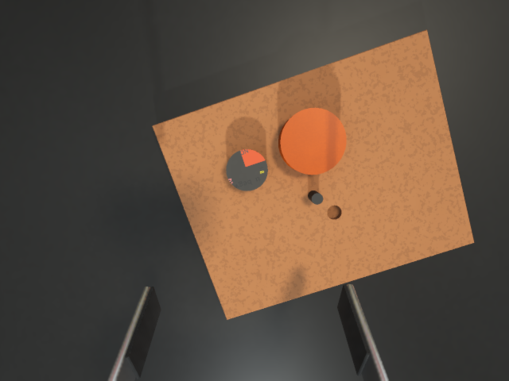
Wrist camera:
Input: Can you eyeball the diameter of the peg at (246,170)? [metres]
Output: 0.026
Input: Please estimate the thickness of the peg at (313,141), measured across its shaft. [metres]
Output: 0.039
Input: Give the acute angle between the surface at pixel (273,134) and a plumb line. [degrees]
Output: 90
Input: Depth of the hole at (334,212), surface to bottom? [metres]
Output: 0.004
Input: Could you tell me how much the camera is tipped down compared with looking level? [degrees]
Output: 81
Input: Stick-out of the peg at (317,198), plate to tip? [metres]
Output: 0.012
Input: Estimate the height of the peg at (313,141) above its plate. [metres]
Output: 0.014
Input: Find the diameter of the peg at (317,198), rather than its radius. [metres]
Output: 0.007
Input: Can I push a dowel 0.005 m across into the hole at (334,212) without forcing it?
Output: Yes.
